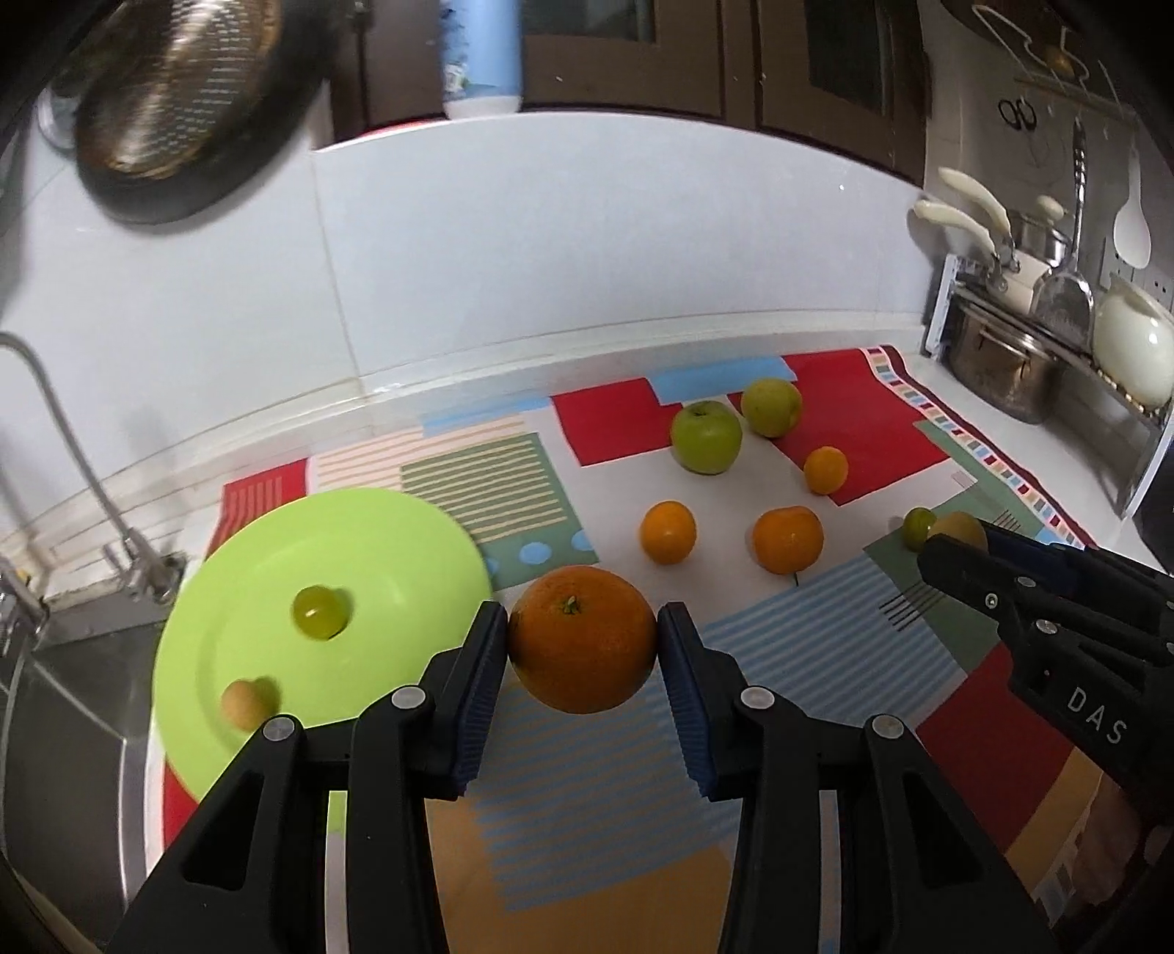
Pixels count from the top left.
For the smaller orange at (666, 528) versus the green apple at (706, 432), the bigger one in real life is the green apple.
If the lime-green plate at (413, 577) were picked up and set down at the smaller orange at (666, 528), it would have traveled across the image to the right.
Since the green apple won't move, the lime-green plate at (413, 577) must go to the right in the image to meet it.
